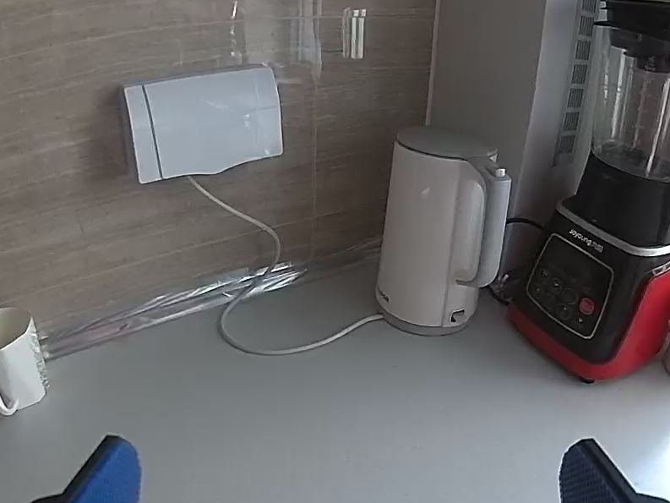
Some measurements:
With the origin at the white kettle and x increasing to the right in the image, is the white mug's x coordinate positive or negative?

Negative.

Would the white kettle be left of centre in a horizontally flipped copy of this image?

Yes.

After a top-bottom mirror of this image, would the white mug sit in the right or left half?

Left.

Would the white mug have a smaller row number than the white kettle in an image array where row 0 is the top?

No.

